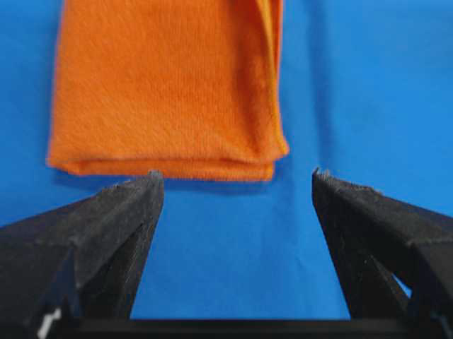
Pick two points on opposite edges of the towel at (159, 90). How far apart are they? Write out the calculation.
True size: about 14.5 cm
Edge pixels: (53, 90), (277, 90)
Apparent size = 277 - 53 = 224 px
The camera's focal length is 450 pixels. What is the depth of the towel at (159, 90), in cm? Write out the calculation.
Distance = focal length * true size / apparent size = 450 * 14.5 / 224 = 29.1 cm
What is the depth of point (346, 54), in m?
0.32
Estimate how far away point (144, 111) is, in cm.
28.7
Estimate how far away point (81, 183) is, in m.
0.29
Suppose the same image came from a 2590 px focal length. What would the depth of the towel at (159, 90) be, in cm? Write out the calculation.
Distance = focal length * true size / apparent size = 2590 * 14.5 / 224 = 167.7 cm
